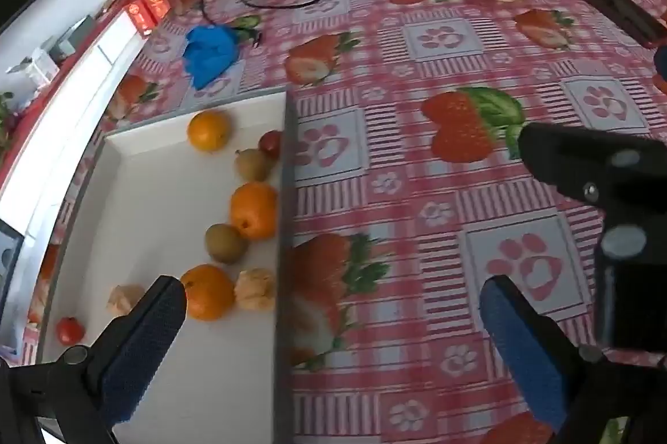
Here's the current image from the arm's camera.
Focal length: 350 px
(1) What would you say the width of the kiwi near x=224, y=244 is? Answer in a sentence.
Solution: To grasp the kiwi near x=224, y=244, the gripper must open about 2.9cm.
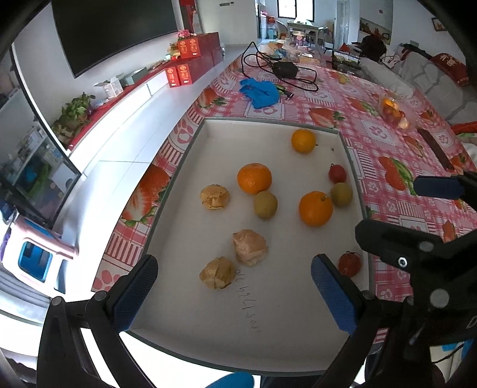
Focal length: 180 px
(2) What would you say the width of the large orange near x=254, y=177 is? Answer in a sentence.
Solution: To grasp the large orange near x=254, y=177, the gripper must open about 3.7cm.
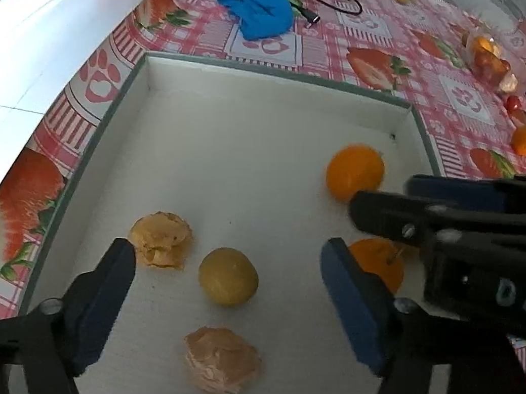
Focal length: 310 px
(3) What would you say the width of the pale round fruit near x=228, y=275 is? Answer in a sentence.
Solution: To grasp the pale round fruit near x=228, y=275, the gripper must open about 2.5cm.
